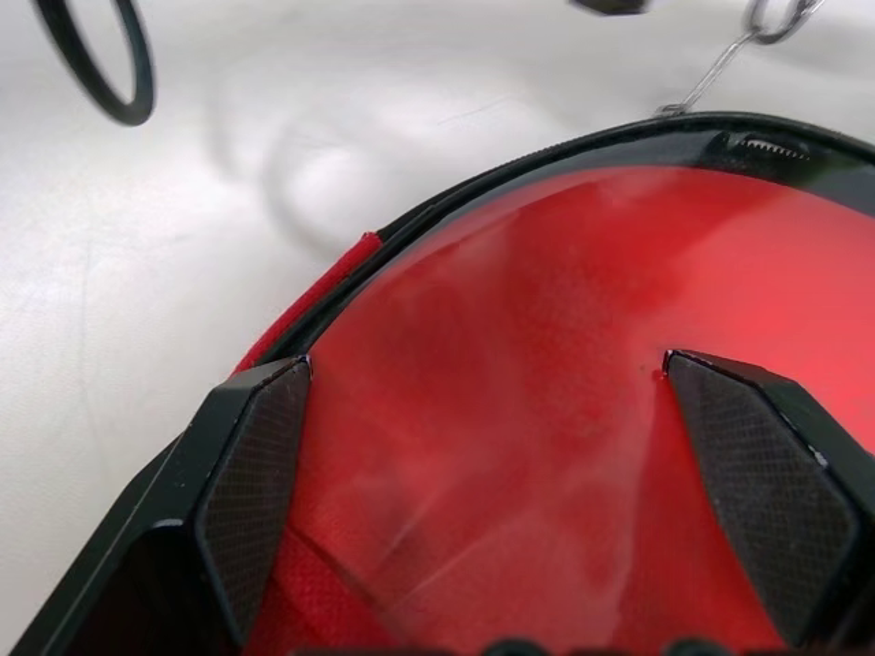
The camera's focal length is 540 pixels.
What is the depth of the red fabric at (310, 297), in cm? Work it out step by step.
Actual span ≈ 4.1 cm
Edge pixels: (235, 368), (377, 235)
Span in the image = √((377 − 235)² + (368 − 235)²) = 195 px
Depth = focal length × actual span ÷ span in the image = 540 × 4.1 ÷ 195 = 11.4 cm
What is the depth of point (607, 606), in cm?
8.4
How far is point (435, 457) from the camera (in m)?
0.097
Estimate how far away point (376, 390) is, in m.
0.101
